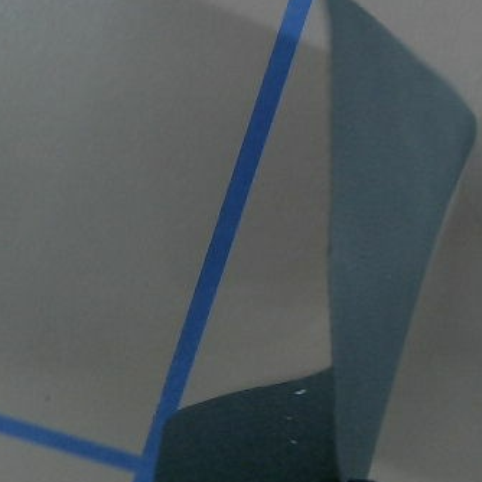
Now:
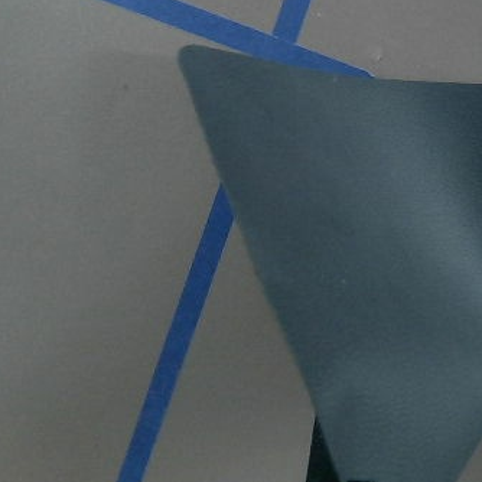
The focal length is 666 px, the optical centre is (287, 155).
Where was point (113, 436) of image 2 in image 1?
out of view
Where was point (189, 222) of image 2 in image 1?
out of view
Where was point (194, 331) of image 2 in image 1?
out of view
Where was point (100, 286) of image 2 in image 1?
out of view
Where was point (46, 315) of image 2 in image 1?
out of view
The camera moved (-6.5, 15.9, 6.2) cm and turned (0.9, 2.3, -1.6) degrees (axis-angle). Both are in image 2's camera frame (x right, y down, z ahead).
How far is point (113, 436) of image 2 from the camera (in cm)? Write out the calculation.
Same point in image 1: out of view, so can't triangulate
Depth ~ 27.9 cm
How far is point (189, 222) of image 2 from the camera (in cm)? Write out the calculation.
Same point in image 1: out of view, so can't triangulate
Depth ~ 26.7 cm
